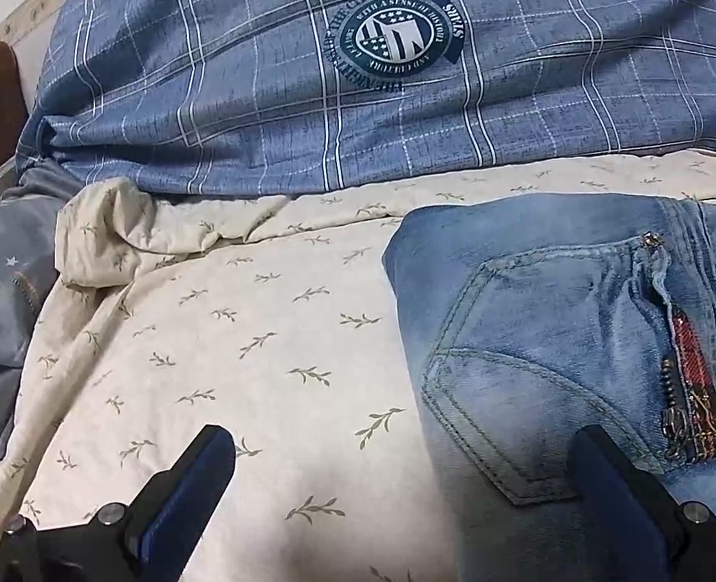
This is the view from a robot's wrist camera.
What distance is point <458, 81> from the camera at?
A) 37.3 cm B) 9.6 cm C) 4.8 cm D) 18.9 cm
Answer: A) 37.3 cm
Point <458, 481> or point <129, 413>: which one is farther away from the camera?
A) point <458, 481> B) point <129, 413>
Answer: B) point <129, 413>
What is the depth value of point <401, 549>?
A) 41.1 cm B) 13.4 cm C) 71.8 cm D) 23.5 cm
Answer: B) 13.4 cm
